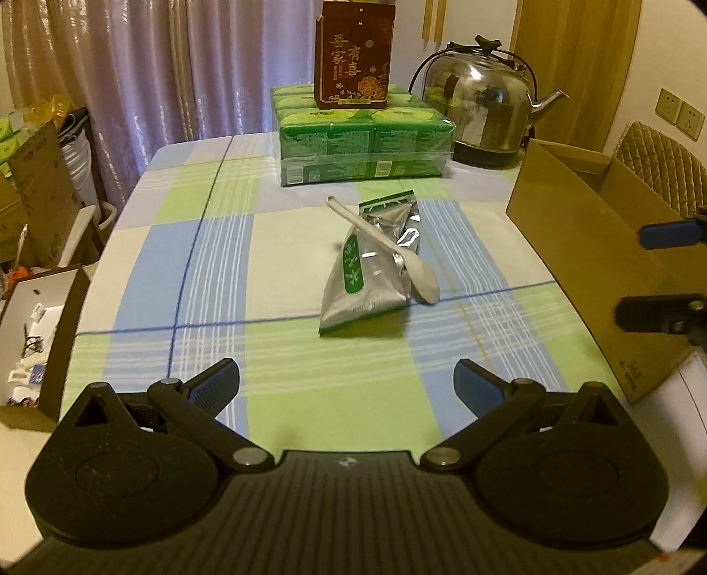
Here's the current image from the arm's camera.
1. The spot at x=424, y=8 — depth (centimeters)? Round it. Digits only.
75
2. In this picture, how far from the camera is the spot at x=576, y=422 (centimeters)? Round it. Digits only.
6
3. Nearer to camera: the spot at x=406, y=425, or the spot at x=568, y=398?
spot at x=568, y=398
